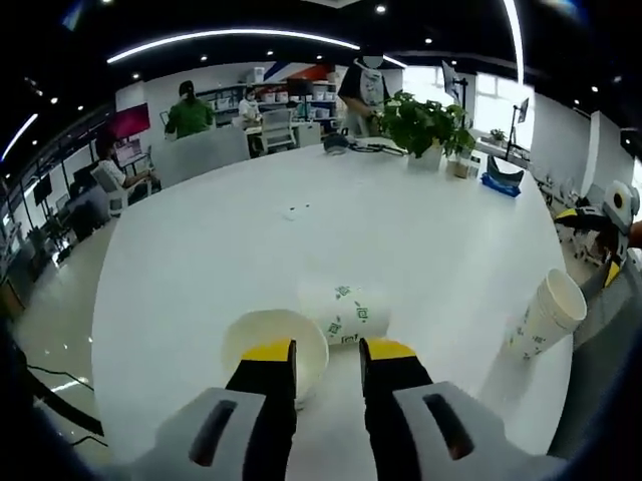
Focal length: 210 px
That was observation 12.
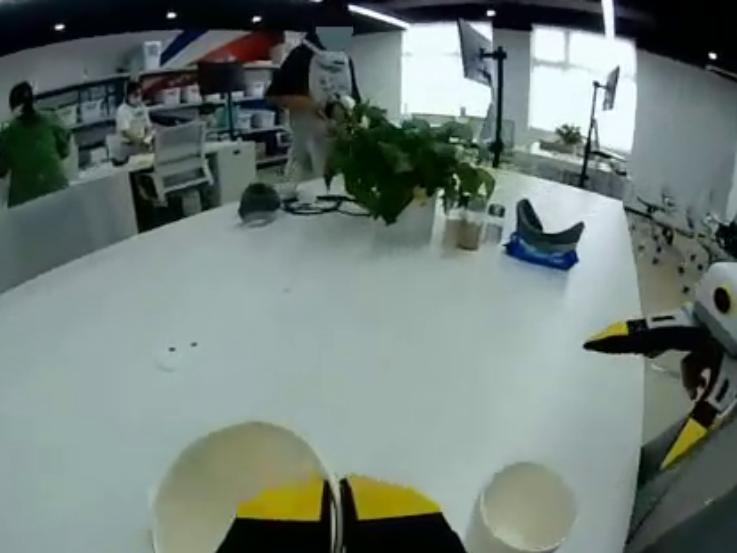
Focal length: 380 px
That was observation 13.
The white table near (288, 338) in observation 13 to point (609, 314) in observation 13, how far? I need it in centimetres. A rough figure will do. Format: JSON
{"estimate_cm": 58}
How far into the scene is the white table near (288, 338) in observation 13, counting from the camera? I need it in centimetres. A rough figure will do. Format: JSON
{"estimate_cm": 54}
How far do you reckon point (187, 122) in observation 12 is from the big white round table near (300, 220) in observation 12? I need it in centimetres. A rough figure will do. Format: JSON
{"estimate_cm": 200}
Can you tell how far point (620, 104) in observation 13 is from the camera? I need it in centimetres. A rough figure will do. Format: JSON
{"estimate_cm": 404}
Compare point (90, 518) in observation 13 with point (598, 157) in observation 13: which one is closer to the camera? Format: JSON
{"estimate": "point (90, 518) in observation 13"}
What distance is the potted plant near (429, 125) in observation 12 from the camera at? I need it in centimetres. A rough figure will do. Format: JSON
{"estimate_cm": 57}
